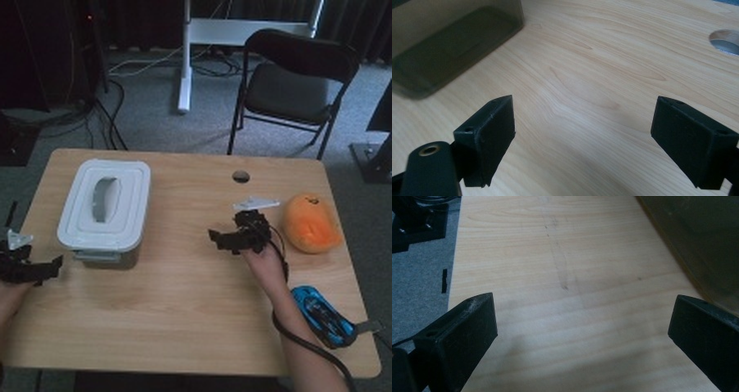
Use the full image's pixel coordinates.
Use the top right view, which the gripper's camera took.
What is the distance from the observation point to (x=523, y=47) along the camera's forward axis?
25.4 centimetres

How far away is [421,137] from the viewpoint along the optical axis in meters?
0.189

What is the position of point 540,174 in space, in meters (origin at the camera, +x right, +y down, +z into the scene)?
(-0.022, 0.069, 0.157)

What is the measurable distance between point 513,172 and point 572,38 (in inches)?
7.48

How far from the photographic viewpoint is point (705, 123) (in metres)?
0.068

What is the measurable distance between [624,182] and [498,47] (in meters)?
0.235

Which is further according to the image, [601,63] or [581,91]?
[601,63]

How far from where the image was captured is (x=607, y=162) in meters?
0.158

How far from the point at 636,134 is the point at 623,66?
8.8cm

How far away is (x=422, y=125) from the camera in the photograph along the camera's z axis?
19.7 cm

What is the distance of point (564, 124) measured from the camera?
0.181 metres

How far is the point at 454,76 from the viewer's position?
0.234m

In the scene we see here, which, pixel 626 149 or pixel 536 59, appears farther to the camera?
pixel 536 59

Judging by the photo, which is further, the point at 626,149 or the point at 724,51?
the point at 724,51

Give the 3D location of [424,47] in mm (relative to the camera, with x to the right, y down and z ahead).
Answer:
(-221, -80, 277)

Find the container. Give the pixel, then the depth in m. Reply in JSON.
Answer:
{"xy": [453, 40], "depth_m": 0.279}

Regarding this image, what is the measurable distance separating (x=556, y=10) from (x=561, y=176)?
25.9 cm

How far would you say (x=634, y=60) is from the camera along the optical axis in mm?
220
